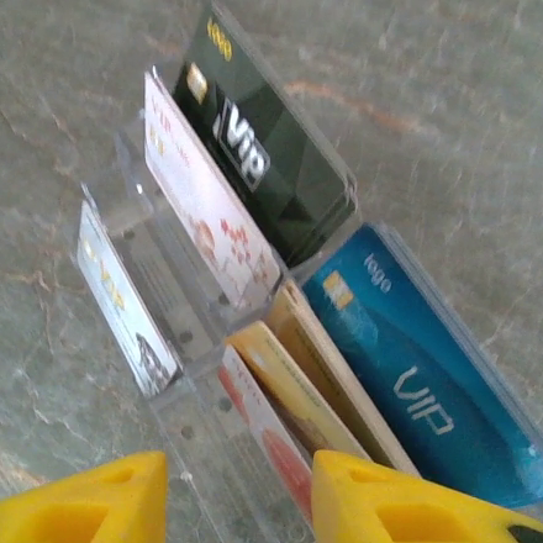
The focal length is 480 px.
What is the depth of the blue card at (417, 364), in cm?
13.4
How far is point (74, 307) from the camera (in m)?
0.26
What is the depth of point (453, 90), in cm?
27.9
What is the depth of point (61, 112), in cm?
29.8
